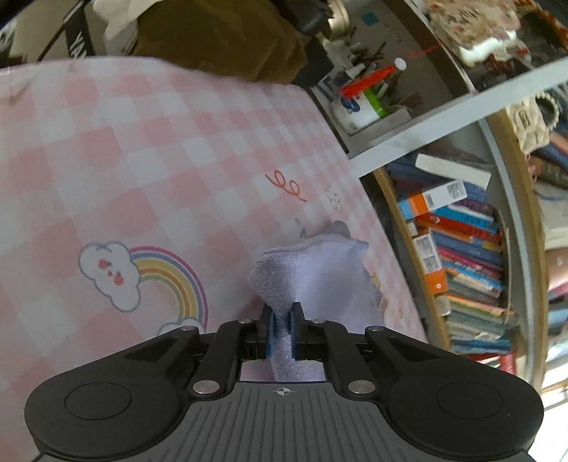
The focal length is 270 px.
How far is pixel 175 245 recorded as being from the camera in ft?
0.49

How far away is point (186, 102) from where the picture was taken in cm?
19.2

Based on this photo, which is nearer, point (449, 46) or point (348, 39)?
point (449, 46)

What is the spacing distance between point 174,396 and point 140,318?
0.08 meters

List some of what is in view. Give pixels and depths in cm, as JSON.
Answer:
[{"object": "pen pot", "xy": [359, 107], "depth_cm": 46.7}, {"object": "pink checked table cover", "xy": [107, 171], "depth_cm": 12.5}]

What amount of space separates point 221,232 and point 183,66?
17.5cm

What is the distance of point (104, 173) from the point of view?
0.12 metres

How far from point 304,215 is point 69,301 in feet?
0.75

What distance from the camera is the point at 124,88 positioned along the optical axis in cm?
14.5

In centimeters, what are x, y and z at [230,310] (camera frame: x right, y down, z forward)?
(-3.5, 4.2, 16.5)

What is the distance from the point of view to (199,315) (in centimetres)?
14.6

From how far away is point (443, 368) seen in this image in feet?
0.20

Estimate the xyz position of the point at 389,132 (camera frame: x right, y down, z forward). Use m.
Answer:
(0.195, -0.212, 0.438)

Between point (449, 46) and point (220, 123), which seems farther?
point (449, 46)

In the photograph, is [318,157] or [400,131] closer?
[318,157]

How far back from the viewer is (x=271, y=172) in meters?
0.25

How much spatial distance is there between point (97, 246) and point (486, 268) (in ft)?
2.21

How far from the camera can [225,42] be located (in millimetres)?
209
